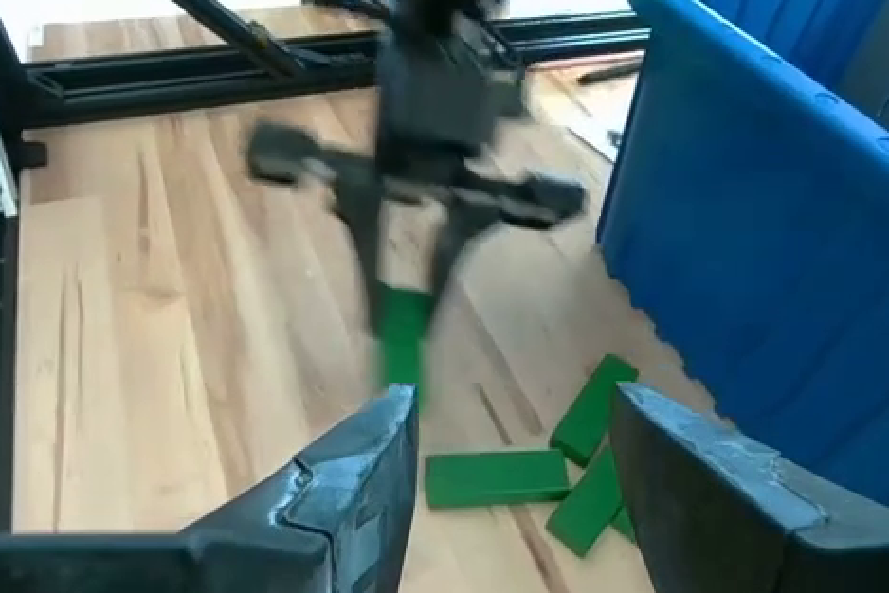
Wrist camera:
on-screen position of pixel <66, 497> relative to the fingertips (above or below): Below
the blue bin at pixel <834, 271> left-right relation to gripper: Right
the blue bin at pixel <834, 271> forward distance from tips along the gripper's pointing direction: 14.6cm
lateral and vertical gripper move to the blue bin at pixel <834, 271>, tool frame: 14.5cm to the right, then 2.2cm down
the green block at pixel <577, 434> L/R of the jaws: Right
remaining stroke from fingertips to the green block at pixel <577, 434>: 20.5cm
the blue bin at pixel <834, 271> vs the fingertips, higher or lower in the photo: Higher
